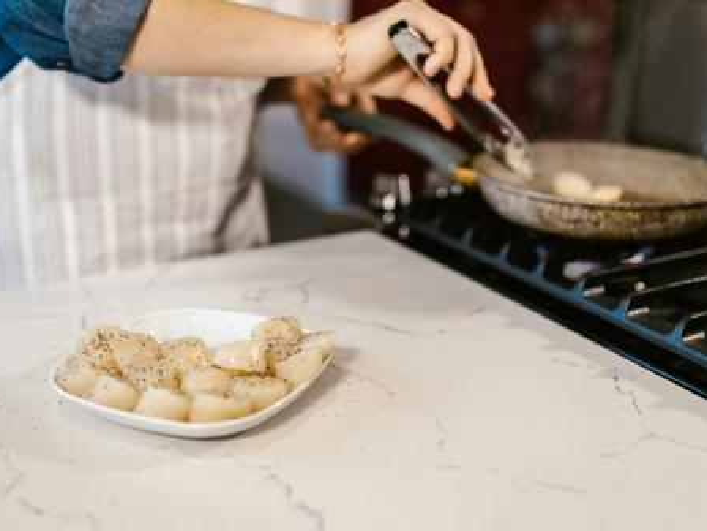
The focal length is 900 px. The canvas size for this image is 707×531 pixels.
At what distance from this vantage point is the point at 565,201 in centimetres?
95

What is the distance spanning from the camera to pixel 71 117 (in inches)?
45.9

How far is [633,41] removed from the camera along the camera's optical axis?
8.82 ft

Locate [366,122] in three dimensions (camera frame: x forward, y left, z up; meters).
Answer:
(1.22, -0.02, 0.19)

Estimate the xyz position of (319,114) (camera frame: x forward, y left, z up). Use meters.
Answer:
(1.34, 0.05, 0.22)

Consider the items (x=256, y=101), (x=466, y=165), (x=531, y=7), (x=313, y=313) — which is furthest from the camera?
(x=531, y=7)

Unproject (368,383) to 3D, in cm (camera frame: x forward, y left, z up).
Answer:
(77, -1, -10)

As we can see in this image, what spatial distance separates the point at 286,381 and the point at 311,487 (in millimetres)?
106

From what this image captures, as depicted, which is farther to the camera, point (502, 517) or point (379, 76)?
point (379, 76)

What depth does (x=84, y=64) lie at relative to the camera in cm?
89

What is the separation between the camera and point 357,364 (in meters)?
0.81

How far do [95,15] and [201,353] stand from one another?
0.34 meters

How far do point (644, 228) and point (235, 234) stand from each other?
0.63 m

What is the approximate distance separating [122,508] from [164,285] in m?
0.42

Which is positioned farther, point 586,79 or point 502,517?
point 586,79

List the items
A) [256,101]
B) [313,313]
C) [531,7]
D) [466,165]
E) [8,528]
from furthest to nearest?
[531,7] → [256,101] → [466,165] → [313,313] → [8,528]

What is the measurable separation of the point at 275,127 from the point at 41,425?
2.15 meters

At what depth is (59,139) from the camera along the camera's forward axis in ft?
3.82

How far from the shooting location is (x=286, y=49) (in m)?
0.91

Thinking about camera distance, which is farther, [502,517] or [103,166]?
[103,166]

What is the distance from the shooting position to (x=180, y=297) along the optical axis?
95cm

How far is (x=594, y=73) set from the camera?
2.84m

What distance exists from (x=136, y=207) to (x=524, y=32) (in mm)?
1810
